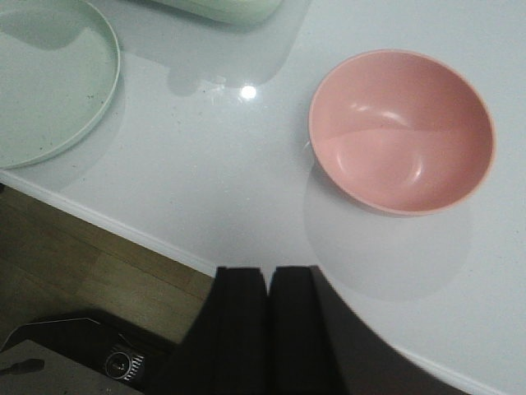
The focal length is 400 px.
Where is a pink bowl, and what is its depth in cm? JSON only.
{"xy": [400, 129], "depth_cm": 34.0}
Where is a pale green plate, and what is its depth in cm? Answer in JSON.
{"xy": [59, 47], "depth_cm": 37.4}
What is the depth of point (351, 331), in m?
0.081
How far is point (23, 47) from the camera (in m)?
0.374
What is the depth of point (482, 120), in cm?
29.7
